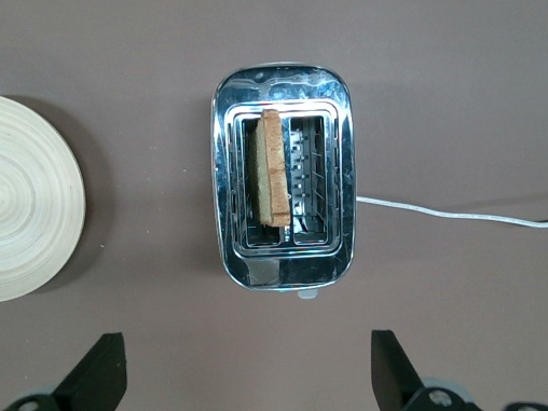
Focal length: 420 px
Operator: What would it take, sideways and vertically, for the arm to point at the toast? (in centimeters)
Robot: 0.9 right, then 5.0 up
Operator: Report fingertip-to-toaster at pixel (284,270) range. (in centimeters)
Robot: 30.1
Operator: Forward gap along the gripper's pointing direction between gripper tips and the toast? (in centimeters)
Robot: 24.7
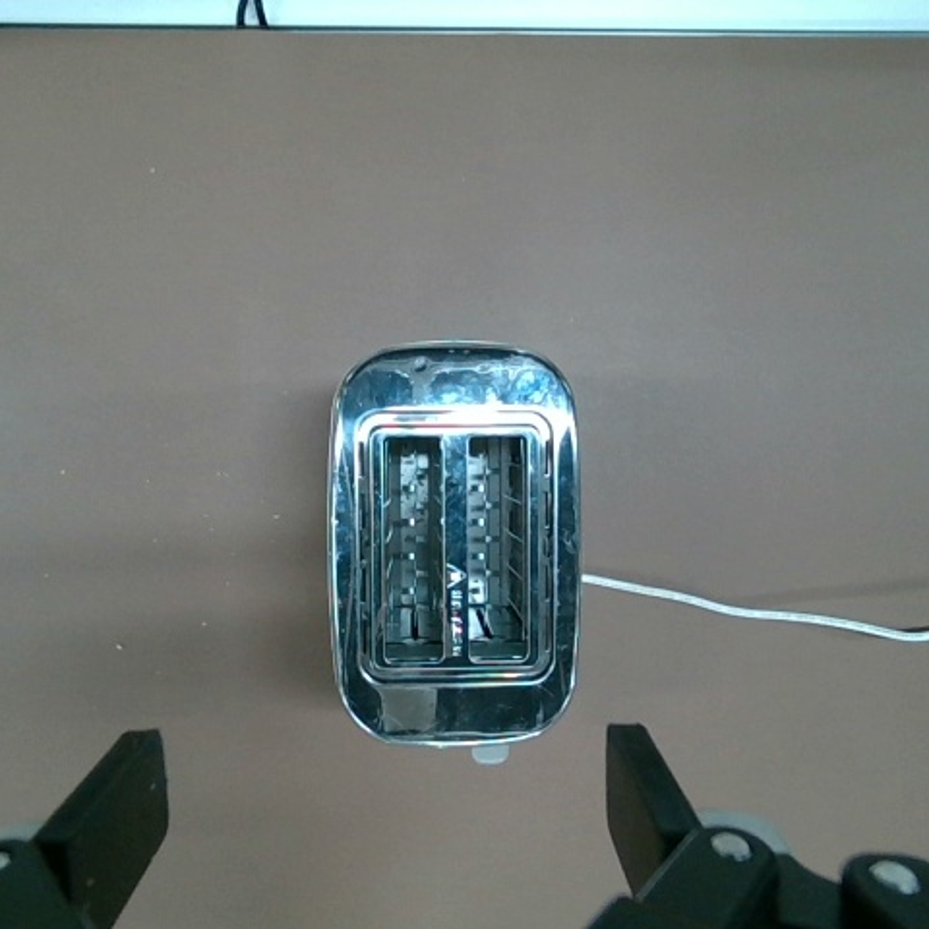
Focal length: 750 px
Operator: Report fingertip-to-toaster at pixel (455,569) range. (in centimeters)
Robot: 29.4
